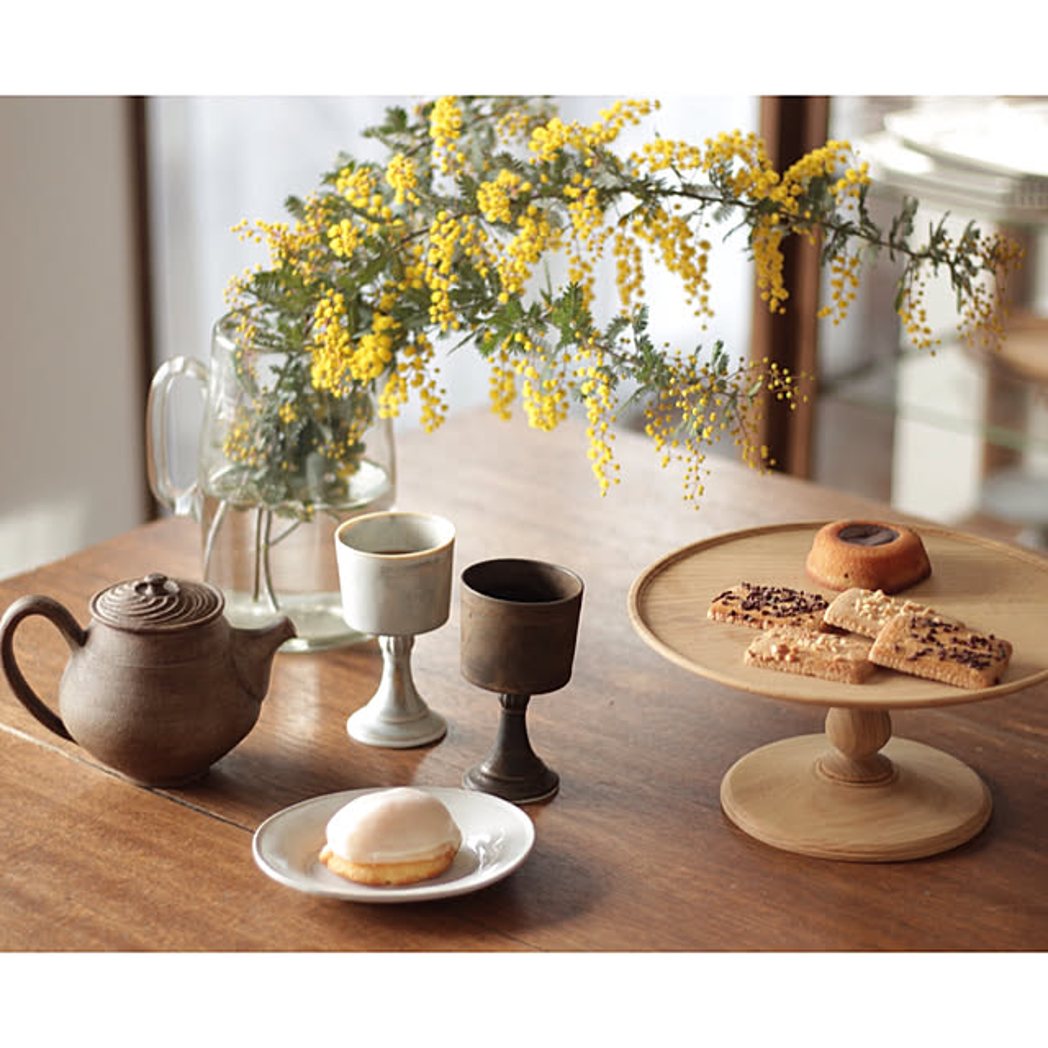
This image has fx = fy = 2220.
Set the gripper width for the white ceramic goblet at pixel (395,614): how wide is it?
[1] 0.13 meters [2] 0.06 meters
=> [2]
For the nut-topped biscuit at pixel (940,650), is its width over 0.014 meters?
[1] Yes [2] No
=> [1]
I need to know which is larger in reality, the nut-topped biscuit at pixel (940,650) or the dark bronze goblet at pixel (518,662).
[1] the dark bronze goblet [2] the nut-topped biscuit
=> [1]
Could you tell me the width of the dark bronze goblet at pixel (518,662)?
[1] 0.12 meters [2] 0.06 meters [3] 0.09 meters
=> [2]
With the gripper opened to 0.08 meters, will the glass vase at pixel (274,480) fit between the fingers?
[1] Yes [2] No
=> [2]
Among the glass vase at pixel (274,480) and the white ceramic goblet at pixel (395,614), which one is larger lengthwise?
[1] the glass vase [2] the white ceramic goblet
=> [1]
What size is the round pastry on plate at pixel (392,837) along its longest edge?
[1] 0.07 meters [2] 0.14 meters
=> [1]
